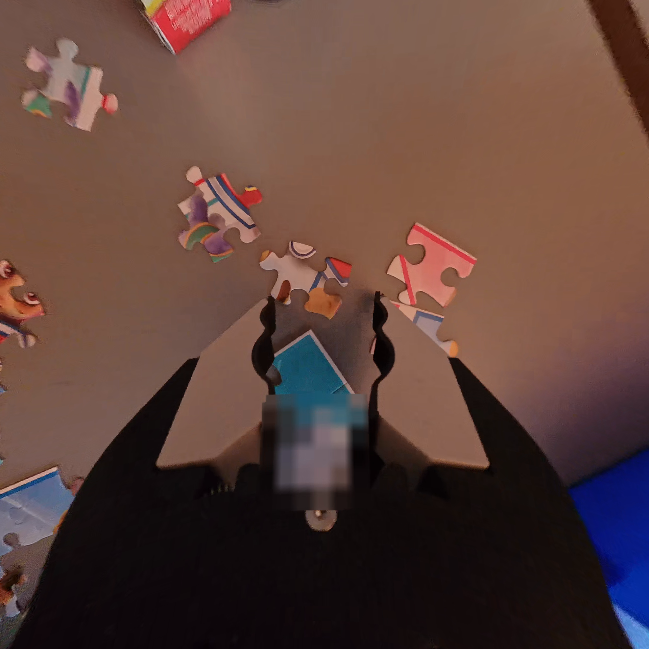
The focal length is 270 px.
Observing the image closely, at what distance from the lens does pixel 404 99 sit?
0.490 ft

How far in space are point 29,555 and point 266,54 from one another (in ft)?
1.094

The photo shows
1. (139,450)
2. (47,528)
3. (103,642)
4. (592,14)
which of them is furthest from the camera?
(47,528)

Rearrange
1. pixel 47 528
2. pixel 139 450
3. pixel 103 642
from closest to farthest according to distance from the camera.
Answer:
pixel 103 642 < pixel 139 450 < pixel 47 528

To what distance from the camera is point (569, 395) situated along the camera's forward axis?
0.162m

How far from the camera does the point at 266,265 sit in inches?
6.21

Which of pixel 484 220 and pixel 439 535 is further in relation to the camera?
pixel 484 220

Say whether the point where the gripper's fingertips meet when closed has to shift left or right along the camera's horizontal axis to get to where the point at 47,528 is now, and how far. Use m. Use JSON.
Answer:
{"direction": "left", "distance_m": 0.175}

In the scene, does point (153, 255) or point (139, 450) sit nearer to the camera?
point (139, 450)

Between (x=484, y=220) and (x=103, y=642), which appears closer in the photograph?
(x=103, y=642)

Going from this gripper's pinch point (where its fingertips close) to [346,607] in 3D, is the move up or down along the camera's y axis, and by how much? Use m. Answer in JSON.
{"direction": "down", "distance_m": 0.056}

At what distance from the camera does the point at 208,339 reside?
0.530 feet

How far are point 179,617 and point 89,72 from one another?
0.779 feet

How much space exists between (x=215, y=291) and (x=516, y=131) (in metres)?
0.191

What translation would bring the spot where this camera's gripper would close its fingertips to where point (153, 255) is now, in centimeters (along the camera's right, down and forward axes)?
(-9.9, -2.5, 0.5)

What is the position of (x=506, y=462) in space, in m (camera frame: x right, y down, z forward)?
(0.041, 0.031, 0.062)

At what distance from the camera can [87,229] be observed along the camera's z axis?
0.157 meters

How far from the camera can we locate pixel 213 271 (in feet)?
0.519

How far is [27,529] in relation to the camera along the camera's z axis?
0.172 m

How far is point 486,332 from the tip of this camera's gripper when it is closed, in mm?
97

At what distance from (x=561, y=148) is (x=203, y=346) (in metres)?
0.231

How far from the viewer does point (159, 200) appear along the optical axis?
0.509ft

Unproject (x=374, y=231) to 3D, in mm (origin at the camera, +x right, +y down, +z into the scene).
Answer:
(28, -53, 156)

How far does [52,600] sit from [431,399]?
0.083 meters

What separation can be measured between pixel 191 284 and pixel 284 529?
0.475ft

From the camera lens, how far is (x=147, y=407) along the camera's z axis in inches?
2.89

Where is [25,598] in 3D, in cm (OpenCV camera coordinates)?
(-19.3, 17.7, 17.6)
